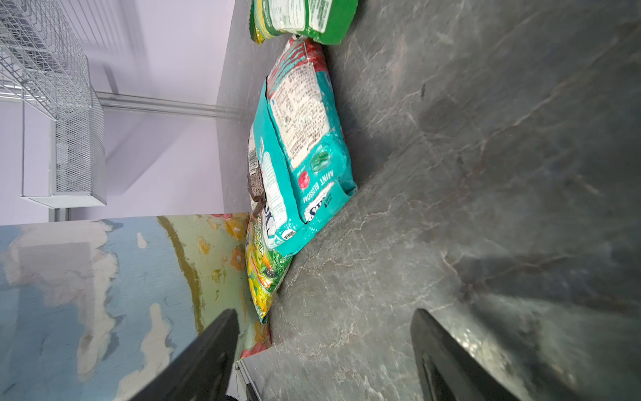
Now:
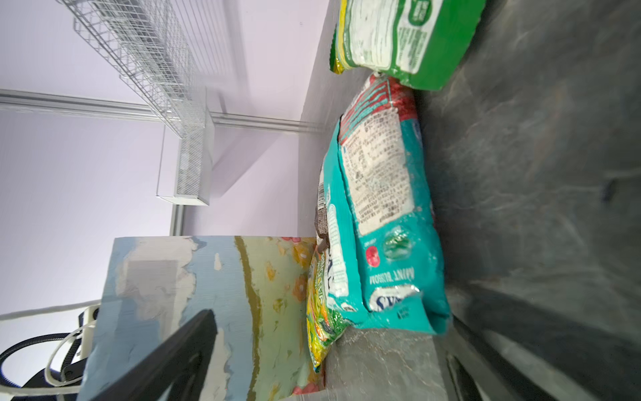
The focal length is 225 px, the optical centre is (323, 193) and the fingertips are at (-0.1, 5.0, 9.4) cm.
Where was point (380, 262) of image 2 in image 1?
[310, 179]
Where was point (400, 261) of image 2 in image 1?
[323, 169]
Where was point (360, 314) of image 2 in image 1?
[298, 234]
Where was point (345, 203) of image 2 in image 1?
[278, 147]
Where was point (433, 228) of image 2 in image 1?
[343, 141]
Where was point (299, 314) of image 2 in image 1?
[239, 282]
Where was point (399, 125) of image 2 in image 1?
[315, 74]
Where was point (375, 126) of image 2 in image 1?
[297, 77]
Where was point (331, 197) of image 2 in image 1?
[265, 147]
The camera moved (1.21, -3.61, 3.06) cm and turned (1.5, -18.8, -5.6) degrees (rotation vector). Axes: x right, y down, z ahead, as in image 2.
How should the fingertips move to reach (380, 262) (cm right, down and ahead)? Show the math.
In image 1: (310, 179)
Lens distortion: small
With the camera's turn undone = (310, 179) rotated by (-1.5, 18.8, 5.6) degrees = (386, 187)
Shift in y = 187 - 262 = -75 px
Pixels from centre = 187 - 193 = -6 px
Depth = (focal length * move down - pixels from centre * move ahead) / shift = (225 * (-3.61) - (-6) * 3.06) / (-75) = (-812.25 - (-18.36)) / (-75) = -793.89 / (-75) = 10.6 cm
Right of the camera ≈ 2.7 cm
Down from the camera ≈ 3.0 cm
Offset = (right, down, depth) - fingertips = (2.7, 3.0, 10.6) - (-0.1, 5.0, 9.4) = (2.8, -2.0, 1.2) cm
Would closing now pinch that exact spot? no
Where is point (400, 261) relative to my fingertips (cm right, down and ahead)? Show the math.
In image 1: (323, 169)
Lens distortion: small, but non-square pixels can throw off triangulation
Estimated depth ≈ 10.0 cm
Right of the camera ≈ 3.4 cm
Down from the camera ≈ 2.8 cm
Offset = (right, down, depth) - fingertips = (3.4, 2.8, 10.0) - (-0.1, 5.0, 9.4) = (3.5, -2.2, 0.6) cm
Would closing now pinch that exact spot? maybe
